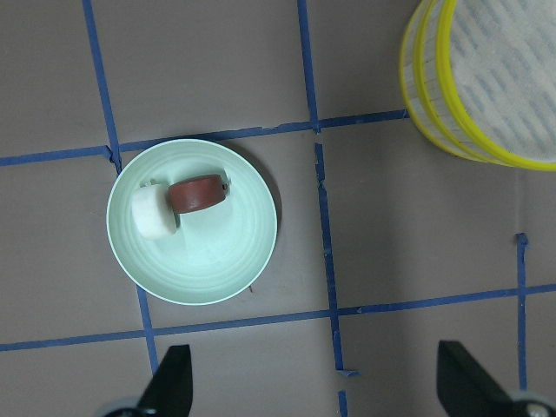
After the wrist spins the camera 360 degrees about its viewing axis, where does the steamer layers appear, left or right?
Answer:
right
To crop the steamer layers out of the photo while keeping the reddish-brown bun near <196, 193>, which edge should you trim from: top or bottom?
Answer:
top
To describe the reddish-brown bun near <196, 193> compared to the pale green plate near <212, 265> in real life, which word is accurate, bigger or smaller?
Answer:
smaller
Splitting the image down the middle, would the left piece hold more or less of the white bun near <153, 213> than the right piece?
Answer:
more
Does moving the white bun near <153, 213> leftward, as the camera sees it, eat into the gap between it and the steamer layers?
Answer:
no
